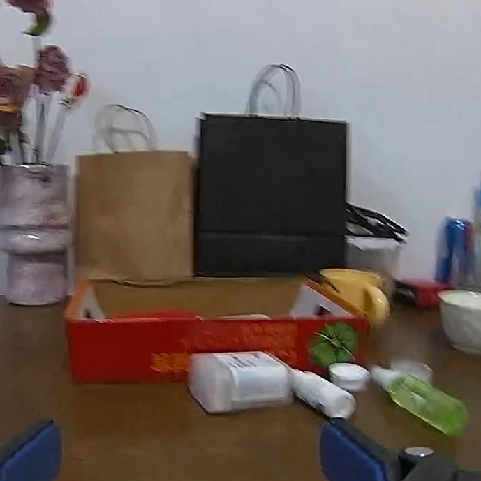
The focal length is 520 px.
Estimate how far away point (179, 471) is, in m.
0.379
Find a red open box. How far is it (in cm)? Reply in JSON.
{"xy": [216, 342], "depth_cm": 54.3}
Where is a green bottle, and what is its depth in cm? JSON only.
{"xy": [429, 402], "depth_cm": 44.2}
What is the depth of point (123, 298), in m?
0.752
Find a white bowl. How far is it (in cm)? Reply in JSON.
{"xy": [475, 319], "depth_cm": 62.1}
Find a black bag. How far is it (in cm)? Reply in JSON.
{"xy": [272, 195], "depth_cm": 84.5}
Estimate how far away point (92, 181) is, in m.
0.897
